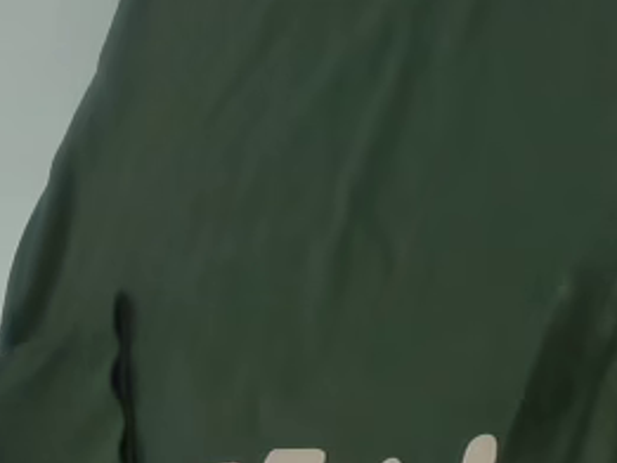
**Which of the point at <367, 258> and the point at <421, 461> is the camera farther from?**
point at <367, 258>

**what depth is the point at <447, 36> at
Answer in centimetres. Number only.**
53.0

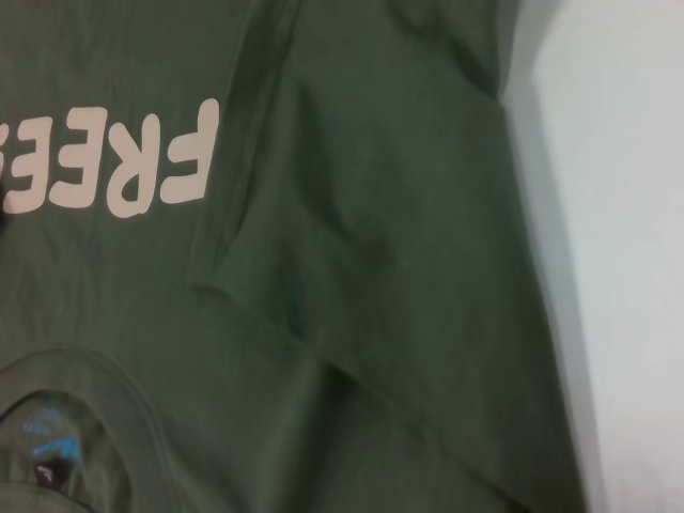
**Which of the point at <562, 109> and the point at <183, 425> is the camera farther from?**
point at <183, 425>

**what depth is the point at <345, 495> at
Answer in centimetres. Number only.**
23.5

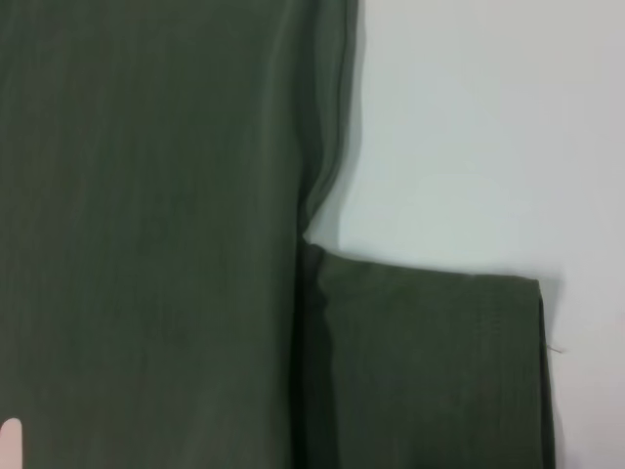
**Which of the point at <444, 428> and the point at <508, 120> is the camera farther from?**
point at <508, 120>

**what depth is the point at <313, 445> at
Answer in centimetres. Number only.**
21.2

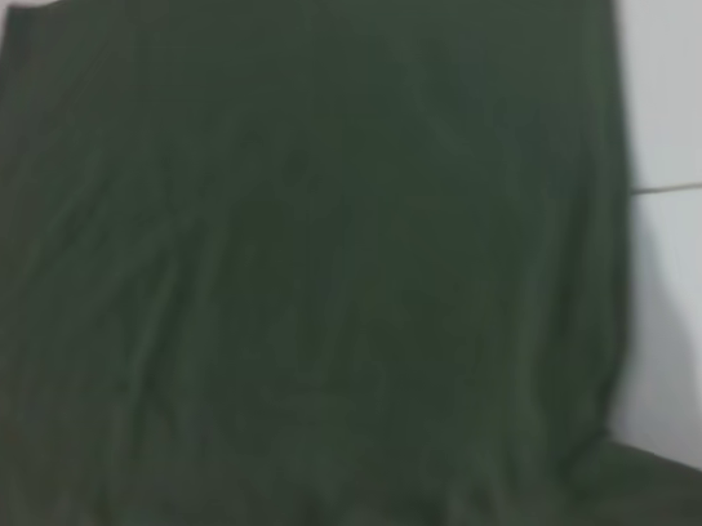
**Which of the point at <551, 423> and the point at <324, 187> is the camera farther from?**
point at <324, 187>

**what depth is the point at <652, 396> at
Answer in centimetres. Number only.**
32.4

